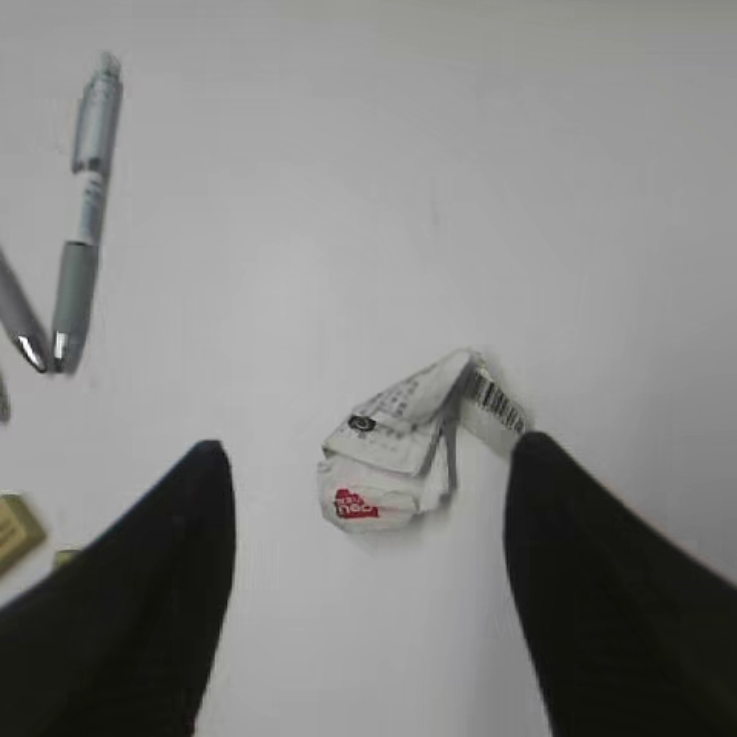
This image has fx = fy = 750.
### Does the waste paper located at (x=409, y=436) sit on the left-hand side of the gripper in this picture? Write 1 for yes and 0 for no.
0

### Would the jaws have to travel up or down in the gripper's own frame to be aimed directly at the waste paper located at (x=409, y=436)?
down

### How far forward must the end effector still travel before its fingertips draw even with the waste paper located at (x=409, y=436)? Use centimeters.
12.8 centimeters

